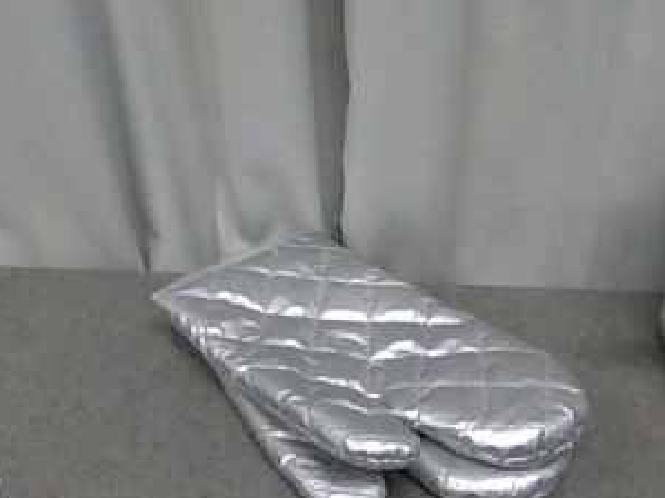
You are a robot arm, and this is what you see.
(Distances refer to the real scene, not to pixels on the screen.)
1. How far is the spot at pixel (601, 416) to the spot at pixel (592, 334)?
96 mm
2. camera to the spot at pixel (112, 47) distance pls
623 mm
3. Would you say the spot at pixel (14, 283) sits under 1000 mm away from the camera? (yes/no)
Yes
4. As seen in the photo, which lies farther from the camera: the spot at pixel (639, 470) or the spot at pixel (592, 334)?
The spot at pixel (592, 334)
5. Find the depth of the spot at pixel (90, 194).
663 mm
6. the depth at the spot at pixel (219, 136)?
646 mm
7. Where along the depth axis is the spot at pixel (601, 416), counting from the camera?
571 mm
8. How far apart, point to point, are the spot at pixel (90, 194) and the spot at pixel (112, 47)?
111 mm
